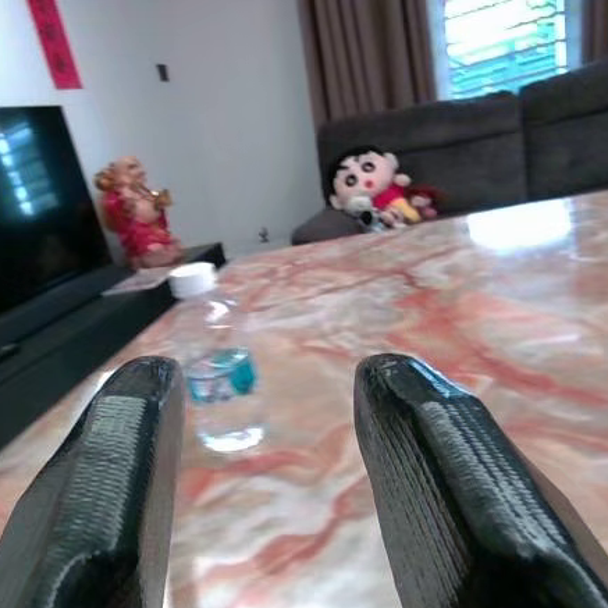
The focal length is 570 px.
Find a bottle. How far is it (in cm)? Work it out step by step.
Location: (214, 384)
Edge pixels: (195, 265), (237, 449)
Size in pixels = √((237 − 195)² + (449 − 265)²) = 189 px
True size ≈ 13.9 cm
Distance from the camera = focal length × true size ÷ size in pixels = 570 × 13.9 ÷ 189 = 41.9 cm
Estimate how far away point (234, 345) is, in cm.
40.8
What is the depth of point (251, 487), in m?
0.38
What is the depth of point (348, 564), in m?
0.29
